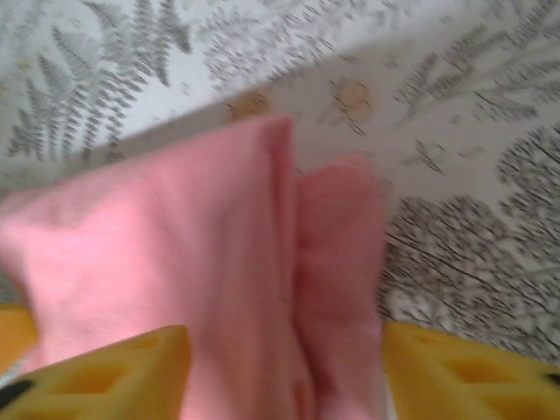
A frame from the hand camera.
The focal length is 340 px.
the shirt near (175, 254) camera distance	0.115 m
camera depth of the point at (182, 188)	0.115 m
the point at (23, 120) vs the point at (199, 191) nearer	the point at (199, 191)
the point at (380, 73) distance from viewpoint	0.122 m
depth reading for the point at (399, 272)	0.114 m
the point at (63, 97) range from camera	0.204 m
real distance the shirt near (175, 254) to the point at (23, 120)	0.185 m
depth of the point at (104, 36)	0.192 m
